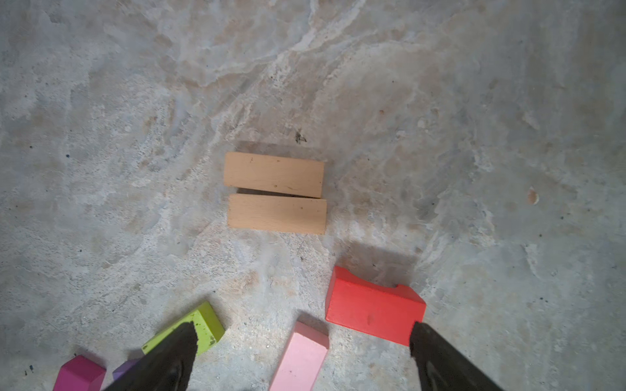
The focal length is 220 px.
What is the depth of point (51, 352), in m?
0.206
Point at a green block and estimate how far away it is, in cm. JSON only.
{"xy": [203, 325], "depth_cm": 17.3}
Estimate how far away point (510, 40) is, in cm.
15.6
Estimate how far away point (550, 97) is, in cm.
15.5
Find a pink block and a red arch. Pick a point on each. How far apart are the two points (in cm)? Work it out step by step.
Pink block: pixel (302, 358), depth ≈ 16.7 cm
Red arch: pixel (372, 310), depth ≈ 14.5 cm
Gap across the image ≈ 6.4 cm
Depth gap = 16.7 − 14.5 = 2.2 cm
Distance = √(gap across the image² + depth gap²) = √(6.4² + 2.2²) = 6.8 cm
